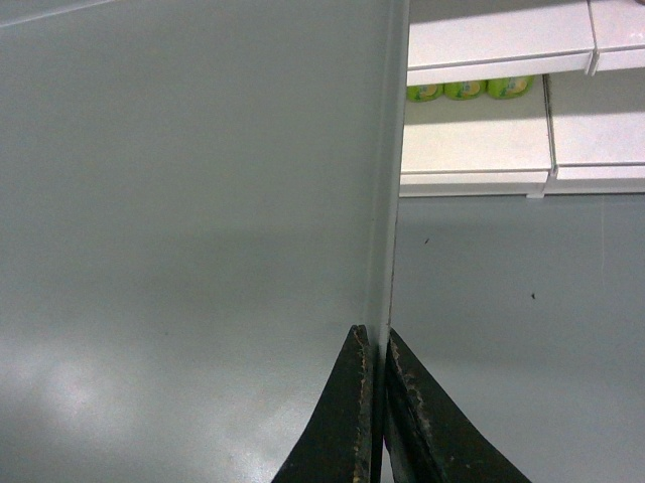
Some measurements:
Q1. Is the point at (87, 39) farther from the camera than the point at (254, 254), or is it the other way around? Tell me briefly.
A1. The point at (87, 39) sits farther back.

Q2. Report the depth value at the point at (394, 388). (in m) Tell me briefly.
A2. Maybe 0.078 metres.

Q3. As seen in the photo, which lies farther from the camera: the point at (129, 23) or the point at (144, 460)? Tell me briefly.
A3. The point at (129, 23) is the farther one.

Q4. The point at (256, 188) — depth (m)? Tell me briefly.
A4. Roughly 0.134 metres.

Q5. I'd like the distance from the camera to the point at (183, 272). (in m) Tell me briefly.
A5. That's 0.130 metres.

